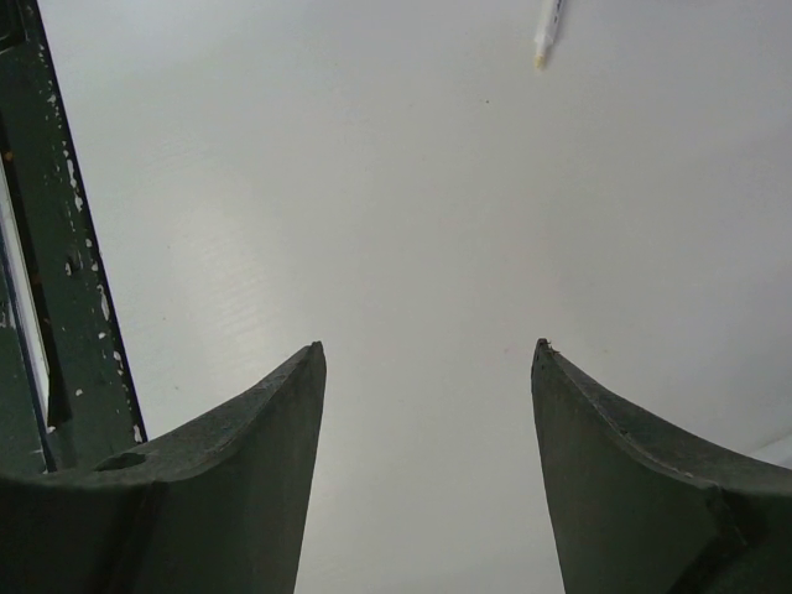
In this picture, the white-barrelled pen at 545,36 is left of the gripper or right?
Right, judging by the image.
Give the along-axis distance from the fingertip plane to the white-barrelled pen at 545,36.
27.0 cm along the approach axis.
